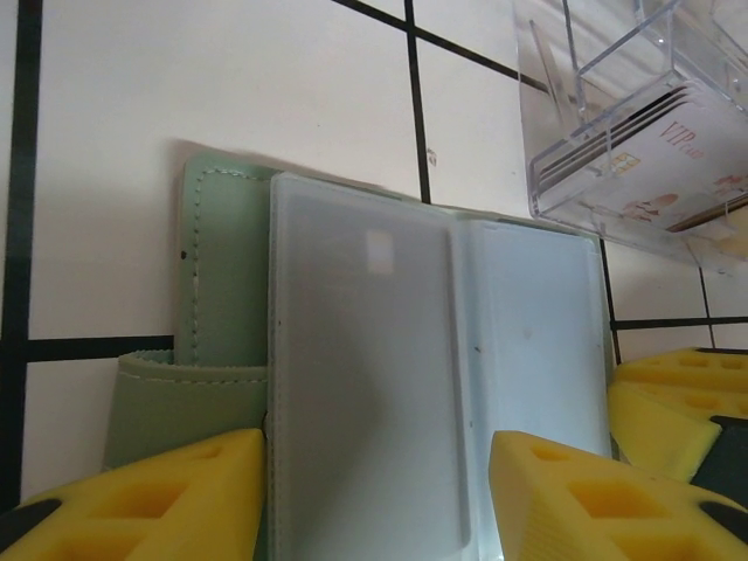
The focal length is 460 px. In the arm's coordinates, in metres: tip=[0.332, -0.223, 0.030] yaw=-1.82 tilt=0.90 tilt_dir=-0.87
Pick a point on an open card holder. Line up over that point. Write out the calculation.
Open card holder: pixel (351, 351)
Going straight down, the gripper lands at: (352, 447)
Offset right in the image ≈ -0.001 m
Offset up in the image ≈ 0.020 m
Image right, in the arm's axes = (cos(yaw), sin(yaw)) = (cos(-1.82), sin(-1.82)) = (-0.247, -0.969)
Image up, in the arm's axes = (-sin(yaw), cos(yaw)) = (0.969, -0.247)
Move = offset right × image right + offset up × image up = -0.001 × (-0.247, -0.969) + 0.020 × (0.969, -0.247) = (0.020, -0.004) m
Target = tip + move = (0.332, -0.223) + (0.020, -0.004) = (0.352, -0.227) m
Length of the move = √(0.020² + (-0.004)²) = 0.02040 m
Already lined up (within 0.02 m)? 0.02040 ≥ 0.02, so no
